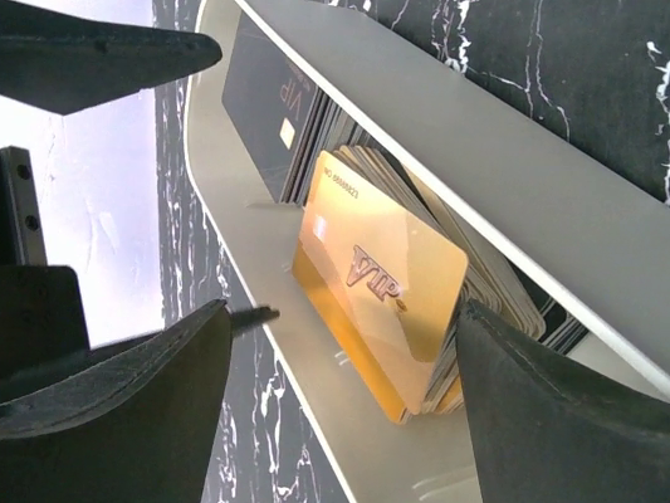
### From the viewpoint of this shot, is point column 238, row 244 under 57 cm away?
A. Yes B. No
A.

